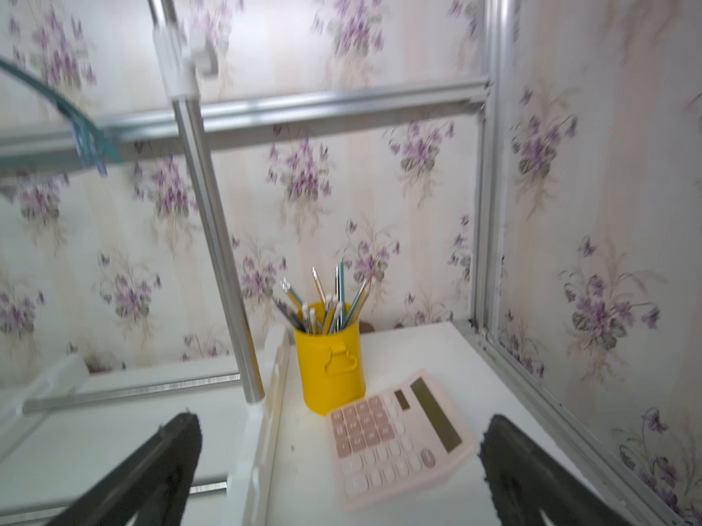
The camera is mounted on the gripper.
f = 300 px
sensor-to-pixel <345, 259> distance (centimeters) = 57
estimated 3D distance, pixel <261, 196> to pixel <106, 213> (centimeters) = 27
camera depth of pixel <368, 301> (centimeters) = 59
pixel <106, 213> z distance from camera (centimeters) = 49
pixel <147, 203> distance from lens (centimeters) = 49
range to pixel <429, 403> (centimeters) = 36
camera-to-pixel <605, 243> distance (centimeters) = 37
pixel <147, 203> / pixel <368, 301> distance (centimeters) = 43
